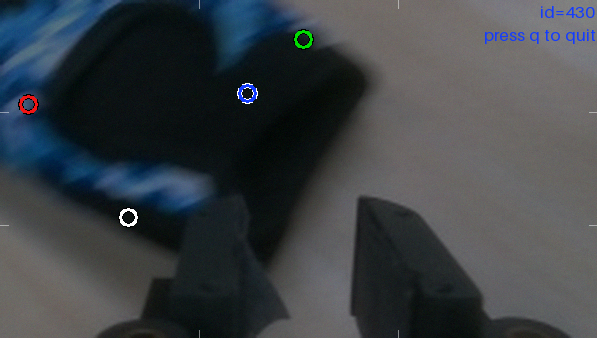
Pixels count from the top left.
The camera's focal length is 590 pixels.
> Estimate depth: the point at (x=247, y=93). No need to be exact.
15 cm.
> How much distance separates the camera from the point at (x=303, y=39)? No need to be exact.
16 cm.
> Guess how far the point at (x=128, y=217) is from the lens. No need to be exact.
14 cm.
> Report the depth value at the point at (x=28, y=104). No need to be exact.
14 cm.
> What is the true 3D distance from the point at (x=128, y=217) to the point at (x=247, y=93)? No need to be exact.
4 cm.
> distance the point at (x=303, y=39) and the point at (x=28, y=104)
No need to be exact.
7 cm.
